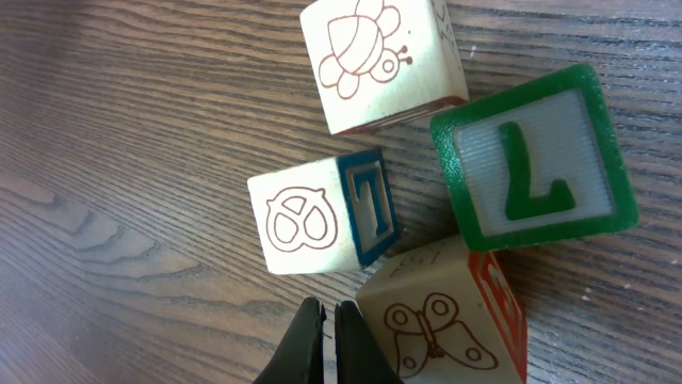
**How much distance lies between the point at (x=157, y=323) and the point at (x=136, y=202), point to point?
Options: 9.6 cm | 6.8 cm | 13.6 cm**
6.8 cm

**Let me know whether the point at (x=118, y=169) is farther from the camera than 10 cm.
Options: Yes | No**
Yes

**Compute the depth of the point at (x=93, y=114) in camera coordinates.
Options: 4.1 cm | 39.2 cm | 18.4 cm | 8.7 cm**
18.4 cm

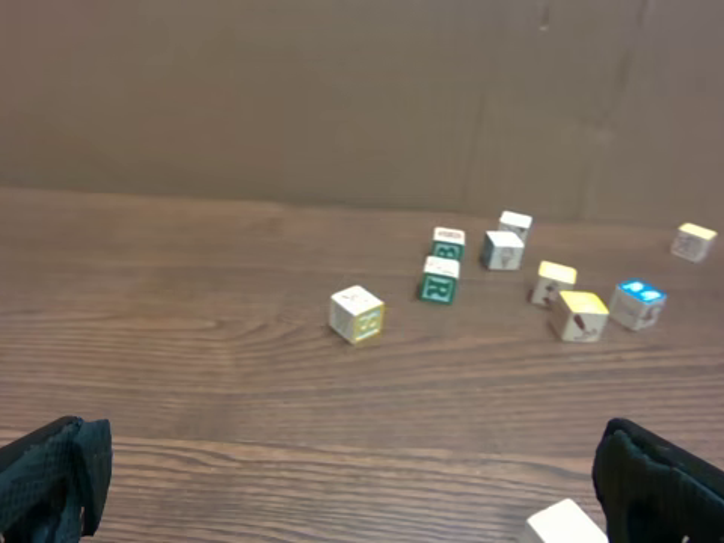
**How much distance lies between the point at (x=486, y=392) and the point at (x=159, y=151), point to point?
Options: 78.6 cm | 48.3 cm**
48.3 cm

**Let me know whether the point at (x=486, y=392) is farther from the camera than 80 cm.
Options: Yes | No**
No

**Compute the depth of the point at (x=643, y=388) in camera coordinates.
Options: 37.1 cm | 76.8 cm**
37.1 cm

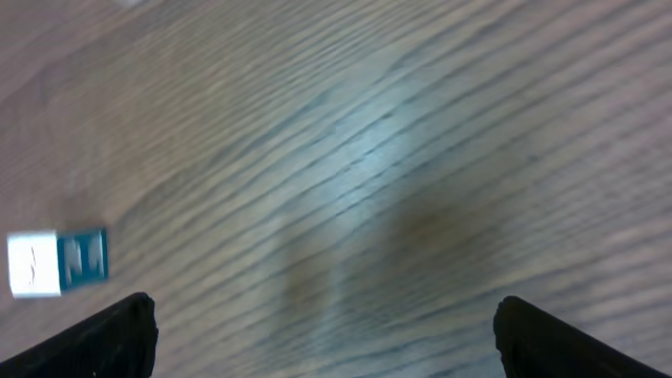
**How much distance lies between the point at (x=317, y=216) and the point at (x=420, y=311), point to point?
Options: 3.9 cm | 6.8 cm**
6.8 cm

**Let me know whether the point at (x=429, y=70) is farther from the camera than 40 cm.
Options: No | Yes**
No

**Compute the depth of the point at (x=98, y=104) in camera coordinates.
Options: 12.5 cm | 20.2 cm**
20.2 cm

